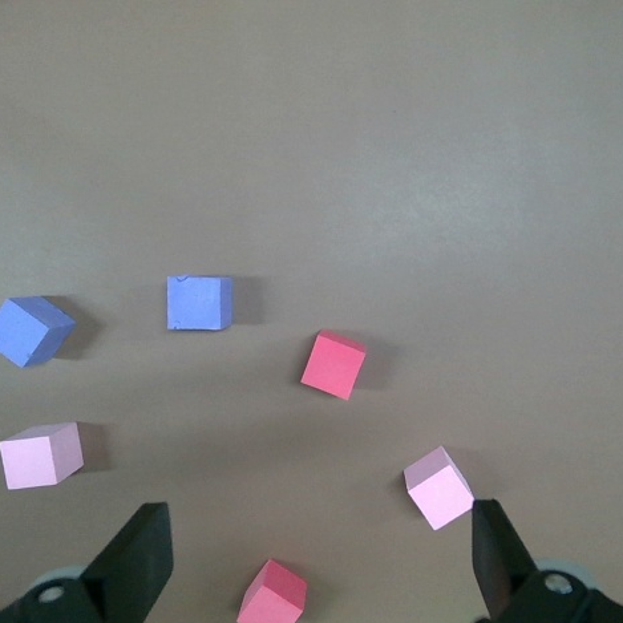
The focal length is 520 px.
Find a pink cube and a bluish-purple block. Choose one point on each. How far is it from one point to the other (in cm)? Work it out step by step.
Pink cube: pixel (437, 485), depth ≈ 59.5 cm
Bluish-purple block: pixel (29, 328), depth ≈ 58.7 cm
Difference in the image plane ≈ 50.4 cm
Depth difference = 59.5 - 58.7 = 0.8 cm
Straight-line distance = √(difference in the image plane² + depth difference²) = √(50.4² + 0.8²) = 50.4 cm
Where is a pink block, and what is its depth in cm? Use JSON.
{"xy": [39, 457], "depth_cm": 60.0}
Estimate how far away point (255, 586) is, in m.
0.644
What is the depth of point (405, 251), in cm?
63.5
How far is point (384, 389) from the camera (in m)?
0.654
